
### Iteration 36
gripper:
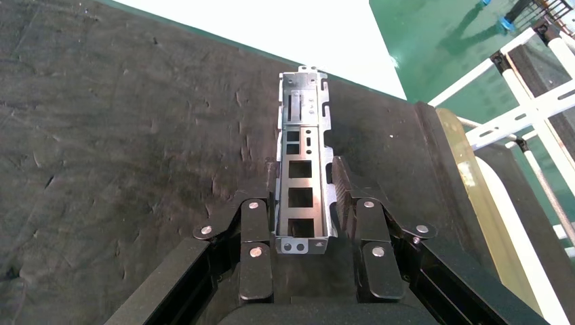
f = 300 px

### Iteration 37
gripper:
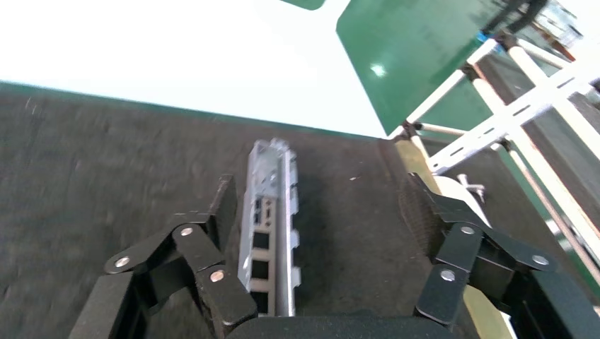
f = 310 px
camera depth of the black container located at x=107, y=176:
7.4 inches.
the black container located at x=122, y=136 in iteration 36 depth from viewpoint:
6.0 inches.
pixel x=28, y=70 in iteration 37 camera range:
8.9 inches.
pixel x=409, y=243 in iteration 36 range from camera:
4.2 inches.
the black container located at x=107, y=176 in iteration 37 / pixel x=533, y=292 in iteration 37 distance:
8.4 inches.
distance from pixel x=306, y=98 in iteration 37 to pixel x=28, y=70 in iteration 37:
13.5 inches.
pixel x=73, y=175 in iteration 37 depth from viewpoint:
7.1 inches.
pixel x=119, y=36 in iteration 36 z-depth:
7.0 inches.
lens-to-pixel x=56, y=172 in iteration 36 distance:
5.2 inches.
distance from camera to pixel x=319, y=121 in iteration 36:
7.1 inches.
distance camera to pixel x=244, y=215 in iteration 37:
8.5 inches.
